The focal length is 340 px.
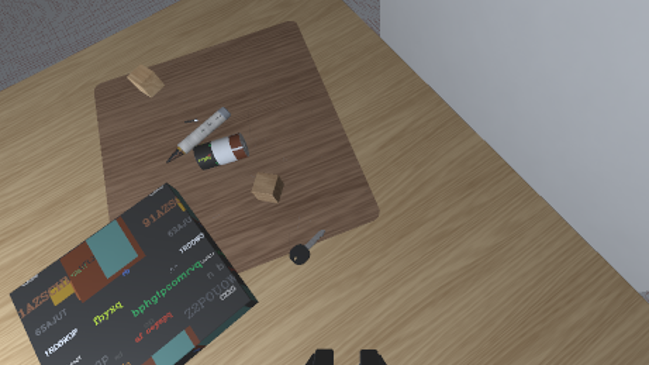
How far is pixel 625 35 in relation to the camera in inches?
16.33

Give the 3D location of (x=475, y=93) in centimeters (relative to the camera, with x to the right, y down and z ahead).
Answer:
(34.0, -19.5, 74.0)

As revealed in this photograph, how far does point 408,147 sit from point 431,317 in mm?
218

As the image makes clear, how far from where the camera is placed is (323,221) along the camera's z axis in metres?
0.420

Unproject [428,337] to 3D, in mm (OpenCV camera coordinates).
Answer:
(114, 169, 343)

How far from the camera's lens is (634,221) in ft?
1.745

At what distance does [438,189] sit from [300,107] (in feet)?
0.748

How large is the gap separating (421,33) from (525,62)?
0.292m

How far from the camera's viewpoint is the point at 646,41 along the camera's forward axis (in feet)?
1.300

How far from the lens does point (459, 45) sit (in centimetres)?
70.7

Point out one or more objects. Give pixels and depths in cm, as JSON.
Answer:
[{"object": "battery", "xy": [221, 151], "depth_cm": 45.1}, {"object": "box", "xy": [128, 309], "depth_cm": 38.4}, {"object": "block", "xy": [268, 188], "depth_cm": 42.1}, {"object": "key", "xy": [304, 250], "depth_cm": 40.4}, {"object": "marker", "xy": [200, 133], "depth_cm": 48.8}]

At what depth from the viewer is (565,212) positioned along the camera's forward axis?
0.672 m

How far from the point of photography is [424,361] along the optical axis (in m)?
0.334

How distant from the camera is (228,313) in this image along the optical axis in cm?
36.4
